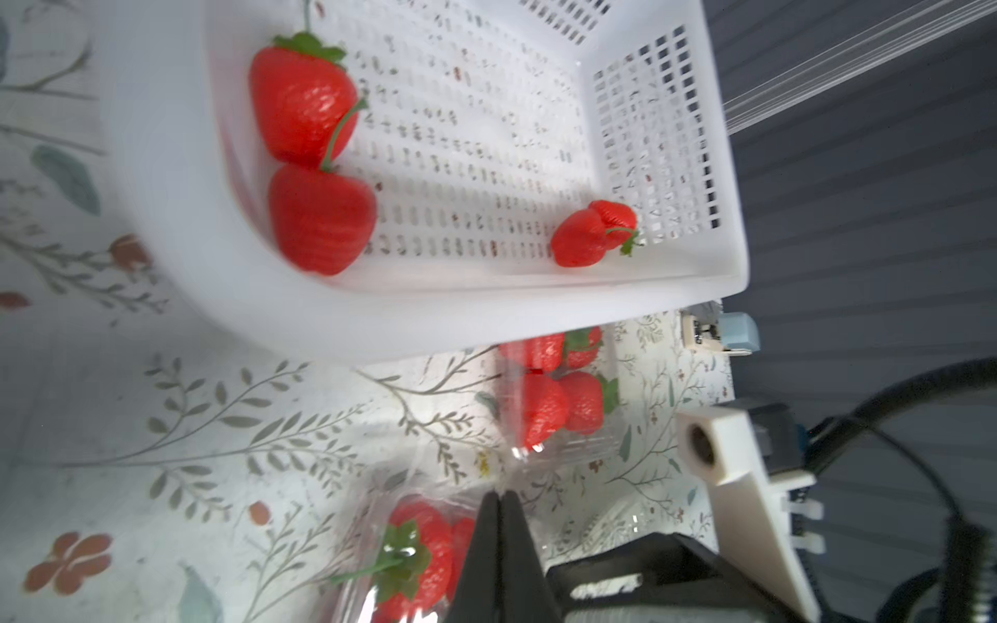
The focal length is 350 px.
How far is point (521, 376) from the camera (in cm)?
20.1
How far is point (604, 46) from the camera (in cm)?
32.5
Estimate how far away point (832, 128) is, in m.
0.529
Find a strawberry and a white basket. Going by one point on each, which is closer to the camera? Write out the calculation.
Strawberry: at (302, 92), depth ~ 13.9 cm
White basket: at (541, 107), depth ~ 29.6 cm
Compare the depths: 13.9 < 29.6
Closer: strawberry
